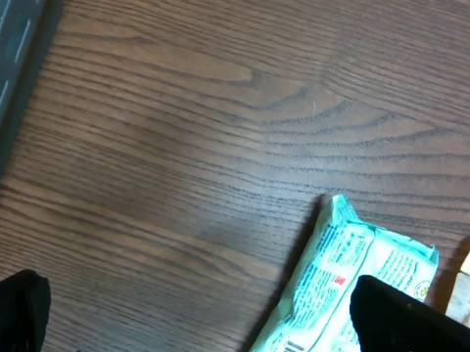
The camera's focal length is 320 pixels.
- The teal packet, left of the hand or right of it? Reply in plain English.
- Confirmed: right.
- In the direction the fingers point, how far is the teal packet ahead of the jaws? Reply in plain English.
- That'd be 7.5 cm.
